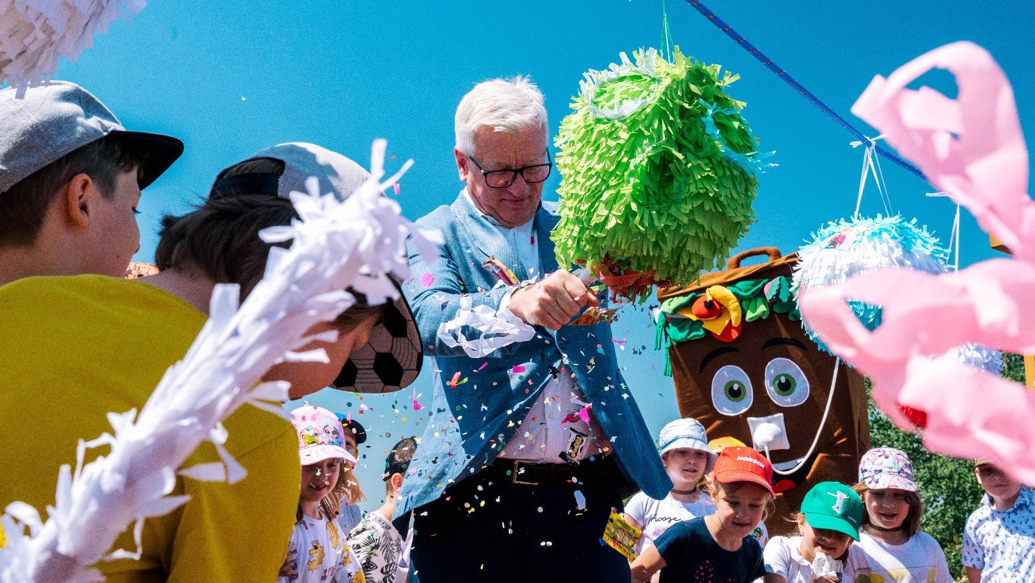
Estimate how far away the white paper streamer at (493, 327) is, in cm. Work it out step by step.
Edges: (464, 296), (520, 342)
Physical size ≈ 15.9 cm
Apparent size = √((520 - 464)² + (342 - 296)²) = 72 px
Focal length ≈ 880 px
Depth = focal length · physical size / apparent size = 880 · 15.9 / 72 = 194.3 cm
